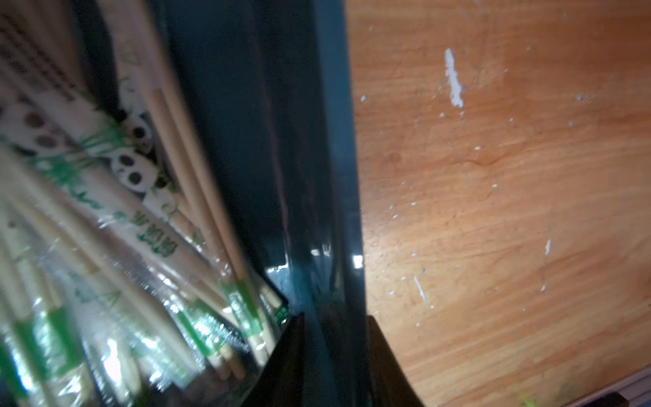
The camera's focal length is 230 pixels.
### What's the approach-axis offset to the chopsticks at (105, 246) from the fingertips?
0.7 cm

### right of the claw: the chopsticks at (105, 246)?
No

